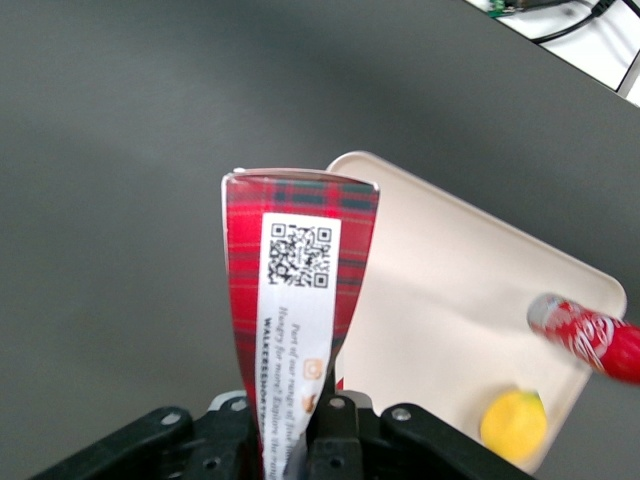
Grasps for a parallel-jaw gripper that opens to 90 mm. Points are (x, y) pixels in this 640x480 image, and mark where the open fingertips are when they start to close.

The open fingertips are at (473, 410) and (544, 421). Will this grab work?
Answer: Yes

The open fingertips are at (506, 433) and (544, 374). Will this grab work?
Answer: No

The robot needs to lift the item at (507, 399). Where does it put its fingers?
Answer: [[506, 456], [510, 385]]

